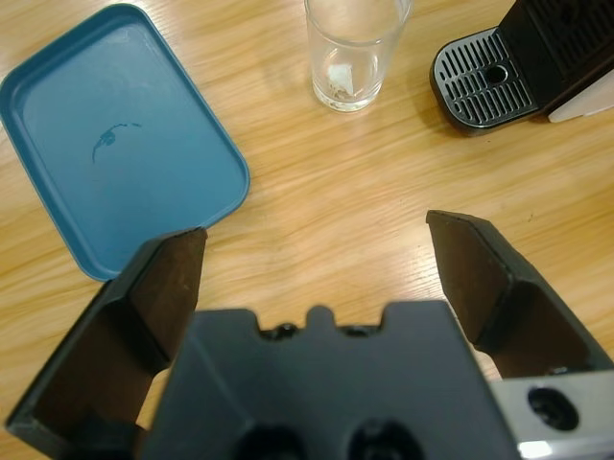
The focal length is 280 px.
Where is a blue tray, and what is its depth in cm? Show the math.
Pixel: (130, 162)
Opposite edges: (39, 195), (196, 90)
Span in the image = √((196 − 39)² + (195 − 90)²) = 189 px
Actual span ≈ 17.1 cm
Distance = focal length × actual span / span in the image = 280 × 17.1 / 189 = 25.3 cm
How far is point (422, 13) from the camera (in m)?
0.27
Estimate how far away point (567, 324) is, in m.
0.06
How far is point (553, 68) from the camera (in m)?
0.21
